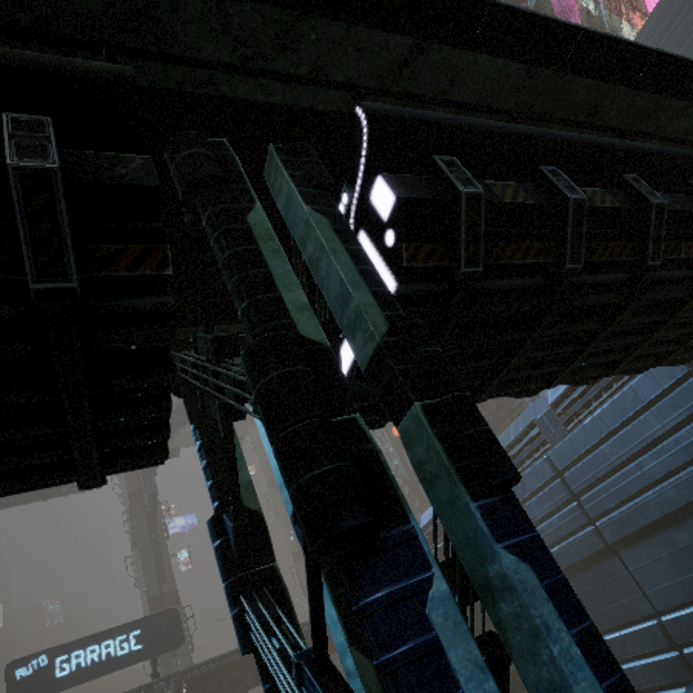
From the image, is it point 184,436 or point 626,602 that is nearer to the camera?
point 626,602

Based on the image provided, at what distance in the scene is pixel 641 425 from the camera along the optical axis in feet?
48.0

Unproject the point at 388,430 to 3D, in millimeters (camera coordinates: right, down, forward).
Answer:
(4241, 8668, 48896)

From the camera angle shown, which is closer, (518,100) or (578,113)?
(518,100)

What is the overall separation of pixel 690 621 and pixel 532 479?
6.31m

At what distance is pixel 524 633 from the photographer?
7.83 feet

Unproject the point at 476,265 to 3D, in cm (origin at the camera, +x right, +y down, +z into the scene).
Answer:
(112, -67, 434)

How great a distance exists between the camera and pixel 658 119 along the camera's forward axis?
22.0 feet

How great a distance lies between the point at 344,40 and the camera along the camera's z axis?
173 inches

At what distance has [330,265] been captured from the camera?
388cm

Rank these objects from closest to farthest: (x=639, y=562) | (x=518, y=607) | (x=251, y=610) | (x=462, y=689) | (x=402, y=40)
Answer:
(x=462, y=689), (x=518, y=607), (x=251, y=610), (x=402, y=40), (x=639, y=562)

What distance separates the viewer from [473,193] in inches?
167

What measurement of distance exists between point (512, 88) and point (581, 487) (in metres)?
14.9

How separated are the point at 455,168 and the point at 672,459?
13.6 meters

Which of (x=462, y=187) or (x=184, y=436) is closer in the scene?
(x=462, y=187)

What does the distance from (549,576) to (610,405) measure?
48.7 ft

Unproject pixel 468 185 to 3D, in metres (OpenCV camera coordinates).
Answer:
(1.03, -1.32, 4.28)

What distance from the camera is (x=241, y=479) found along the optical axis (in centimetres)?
515

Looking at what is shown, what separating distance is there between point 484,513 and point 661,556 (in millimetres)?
15780

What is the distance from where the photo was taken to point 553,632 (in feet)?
7.59

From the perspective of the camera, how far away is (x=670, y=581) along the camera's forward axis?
14.3 m

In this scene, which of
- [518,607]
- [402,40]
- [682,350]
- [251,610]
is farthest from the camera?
[682,350]

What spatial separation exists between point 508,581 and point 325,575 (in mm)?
2708
